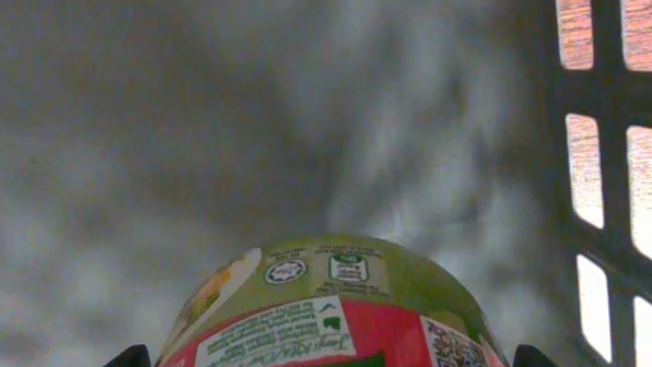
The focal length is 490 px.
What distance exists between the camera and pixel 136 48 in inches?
5.39

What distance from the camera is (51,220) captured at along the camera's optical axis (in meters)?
0.15

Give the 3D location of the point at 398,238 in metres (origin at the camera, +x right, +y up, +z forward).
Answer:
(0.022, -0.017, 0.146)

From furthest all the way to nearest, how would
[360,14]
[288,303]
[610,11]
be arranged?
1. [360,14]
2. [610,11]
3. [288,303]

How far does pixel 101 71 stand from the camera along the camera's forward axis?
13.9 centimetres

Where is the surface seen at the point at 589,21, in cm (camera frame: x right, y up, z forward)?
(5.6, 3.4, 10.2)

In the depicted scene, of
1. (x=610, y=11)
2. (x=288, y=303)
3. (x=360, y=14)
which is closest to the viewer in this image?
(x=288, y=303)

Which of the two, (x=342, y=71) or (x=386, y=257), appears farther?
(x=342, y=71)

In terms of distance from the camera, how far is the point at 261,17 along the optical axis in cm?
13.2

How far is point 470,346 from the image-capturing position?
67mm

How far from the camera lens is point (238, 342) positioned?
0.07 meters

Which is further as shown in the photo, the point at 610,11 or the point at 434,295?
the point at 610,11

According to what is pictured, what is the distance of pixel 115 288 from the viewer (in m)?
0.16

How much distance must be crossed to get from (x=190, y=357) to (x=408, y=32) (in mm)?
98

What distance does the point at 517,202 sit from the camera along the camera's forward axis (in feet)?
0.46

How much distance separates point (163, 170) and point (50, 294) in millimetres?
60

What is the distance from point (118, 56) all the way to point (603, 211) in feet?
0.43

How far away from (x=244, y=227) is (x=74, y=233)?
0.05 meters

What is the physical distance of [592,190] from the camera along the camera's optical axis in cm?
11.4

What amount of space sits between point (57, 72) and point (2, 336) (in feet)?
0.31

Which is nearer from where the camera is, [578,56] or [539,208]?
[578,56]

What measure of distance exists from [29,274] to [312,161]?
0.330 ft

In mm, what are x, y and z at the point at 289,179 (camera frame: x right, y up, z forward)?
(-10, 1, 144)
